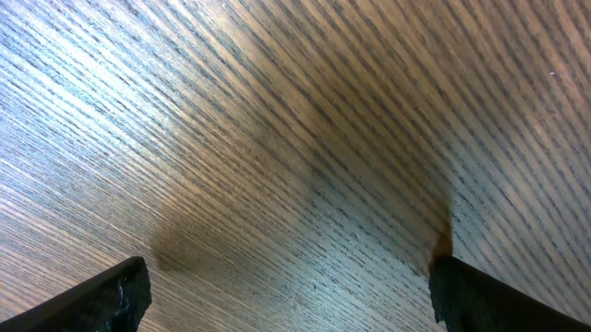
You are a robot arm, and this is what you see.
Q1. In this picture, how far from the camera is the surface at (x=90, y=48), in mm?
A1. 72 mm.

Q2. Distance of the surface at (x=133, y=99) from the lens, in mm?
A2. 77 mm.

Q3. How far off is the surface at (x=571, y=163) from the surface at (x=90, y=48), in mm?
A3. 128 mm.

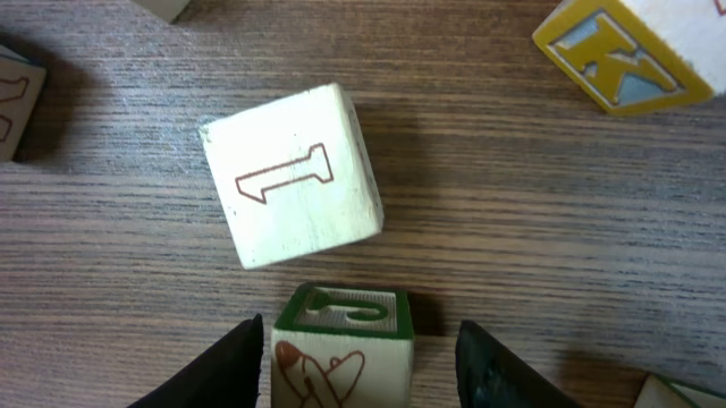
Q4. In this picture, how far from the camera is the surface at (x=348, y=270), in mm?
A4. 104 mm.

Q5. Distance of the surface at (x=128, y=258) from the lens, in mm?
A5. 109 mm.

Q6. How far off is the surface at (x=611, y=316) from the surface at (x=348, y=270), in mm?
A6. 73 mm.

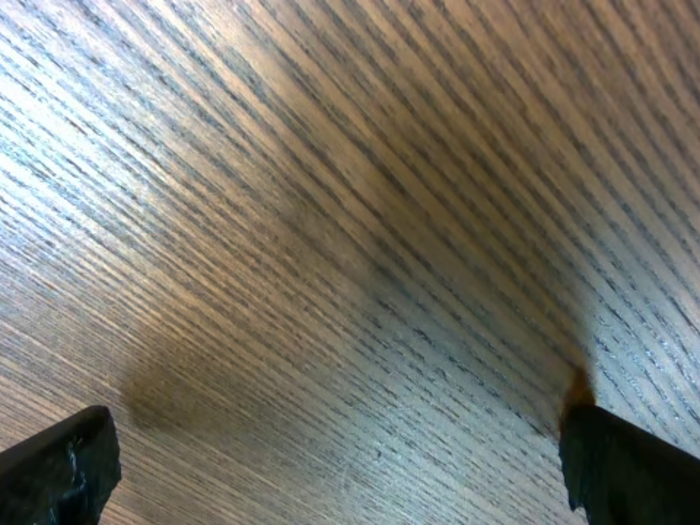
Q7. In this picture, how far from the camera is the surface at (x=127, y=24), in mm?
A7. 68 mm.

Q8. Distance of the surface at (x=305, y=57) from the lens, in mm?
A8. 69 mm.

Q9. How far off is the surface at (x=152, y=267) from the surface at (x=80, y=423), in mm?
A9. 31 mm.

